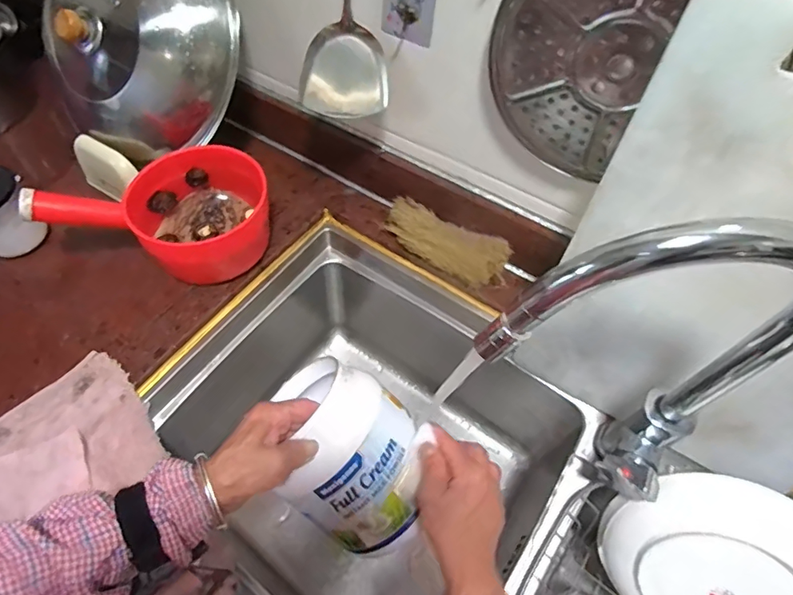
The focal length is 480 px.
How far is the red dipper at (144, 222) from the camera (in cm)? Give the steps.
Endpoints: (26, 218), (255, 159)
Actual size ~ 30.4 cm
Apparent size = sqrt((255 - 26)**2 + (218 - 159)**2) = 236 px
Depth = focal length * actual size / apparent size = 480 * 30.4 / 236 = 61.8 cm
